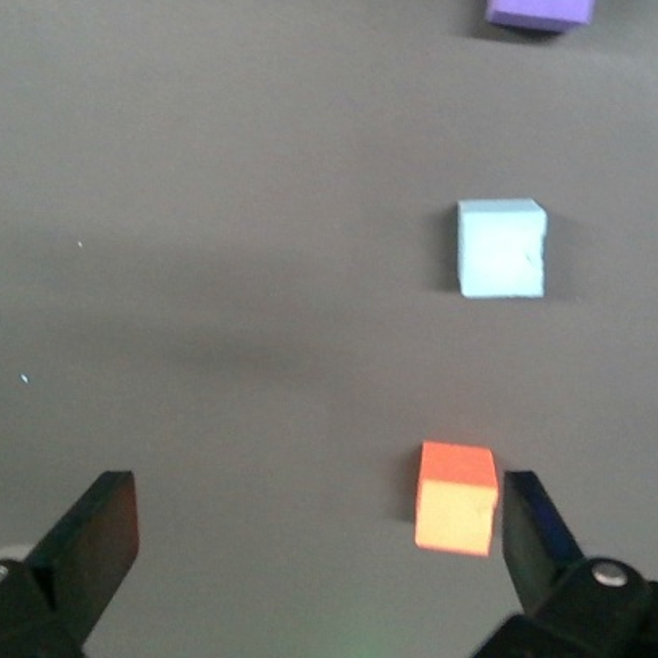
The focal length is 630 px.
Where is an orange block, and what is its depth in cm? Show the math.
Position in the image: (458, 492)
Edges: (450, 550), (463, 447)
Size in the image = √((463 − 450)² + (550 − 447)²) = 104 px
Physical size ≈ 8.5 cm
Distance from the camera = focal length × physical size ÷ size in the image = 630 × 8.5 ÷ 104 = 51.5 cm
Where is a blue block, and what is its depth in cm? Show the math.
Position in the image: (500, 230)
Edges: (459, 248), (542, 248)
Size in the image = 542 − 459 = 83 px
Physical size ≈ 5.7 cm
Distance from the camera = focal length × physical size ÷ size in the image = 630 × 5.7 ÷ 83 = 43.3 cm
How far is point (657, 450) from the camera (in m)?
0.538
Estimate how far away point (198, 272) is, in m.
0.545
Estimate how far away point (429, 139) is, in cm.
49.5
